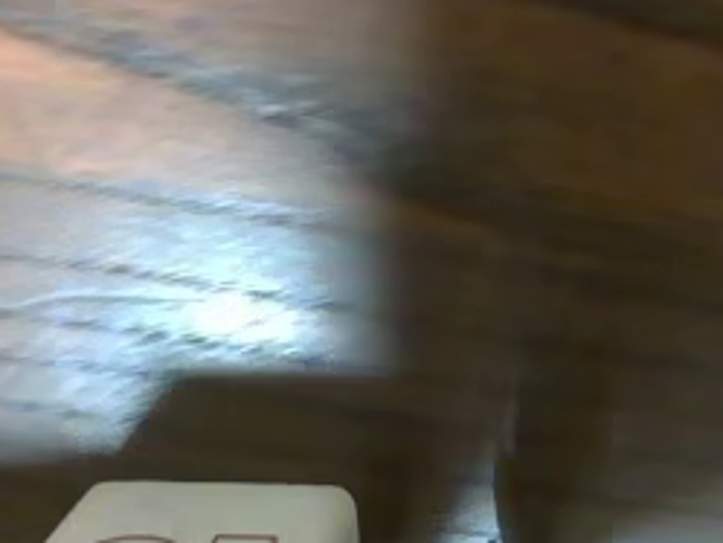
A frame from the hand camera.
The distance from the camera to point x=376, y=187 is 8.9 cm.
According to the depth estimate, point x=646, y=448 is 9.2 cm from the camera.
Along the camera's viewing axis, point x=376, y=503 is 9.9 cm out.
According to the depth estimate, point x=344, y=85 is 8.7 cm from the camera.
